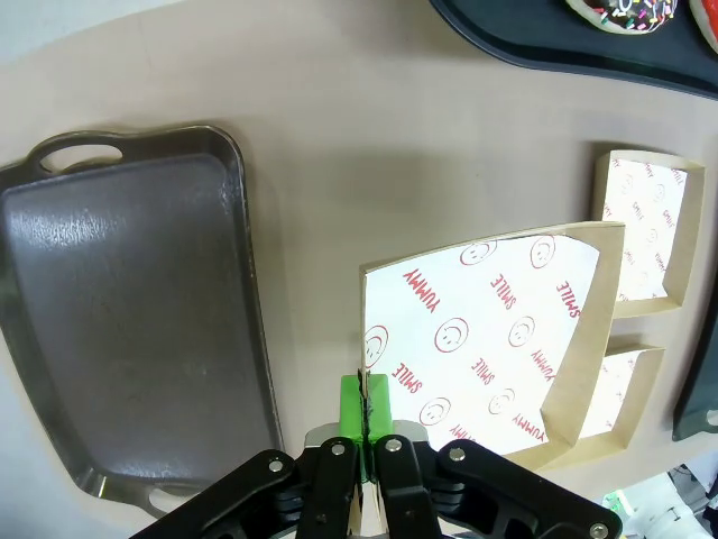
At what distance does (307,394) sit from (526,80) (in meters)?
0.324

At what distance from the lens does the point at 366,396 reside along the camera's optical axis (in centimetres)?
13.0

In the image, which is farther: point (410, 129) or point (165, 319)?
point (165, 319)

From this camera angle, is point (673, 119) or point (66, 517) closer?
point (673, 119)

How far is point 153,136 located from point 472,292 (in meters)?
0.241

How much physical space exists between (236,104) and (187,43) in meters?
0.065

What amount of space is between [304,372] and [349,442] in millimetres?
250

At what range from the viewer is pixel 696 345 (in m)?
0.370

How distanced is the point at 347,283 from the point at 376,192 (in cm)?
7.5

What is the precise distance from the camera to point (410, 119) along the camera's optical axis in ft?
0.917

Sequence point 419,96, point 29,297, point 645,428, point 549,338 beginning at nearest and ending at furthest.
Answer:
1. point 549,338
2. point 419,96
3. point 29,297
4. point 645,428

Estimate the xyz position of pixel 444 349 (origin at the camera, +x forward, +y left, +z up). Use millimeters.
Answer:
(162, -35, -31)

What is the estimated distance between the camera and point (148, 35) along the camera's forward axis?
245 millimetres

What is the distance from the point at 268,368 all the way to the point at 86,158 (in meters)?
0.238

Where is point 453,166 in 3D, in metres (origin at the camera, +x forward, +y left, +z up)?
(0.293, -0.072, 0.082)

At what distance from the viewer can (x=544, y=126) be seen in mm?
284

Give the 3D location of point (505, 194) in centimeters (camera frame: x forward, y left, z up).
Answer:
(30.1, -11.6, 6.3)

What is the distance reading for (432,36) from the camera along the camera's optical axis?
0.259 m

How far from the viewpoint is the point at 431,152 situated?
0.288 metres

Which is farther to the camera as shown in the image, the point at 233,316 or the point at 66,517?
the point at 66,517

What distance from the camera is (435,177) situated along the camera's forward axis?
11.61 inches

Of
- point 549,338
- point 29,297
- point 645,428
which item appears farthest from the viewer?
point 645,428

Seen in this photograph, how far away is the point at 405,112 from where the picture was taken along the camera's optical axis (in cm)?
27.8
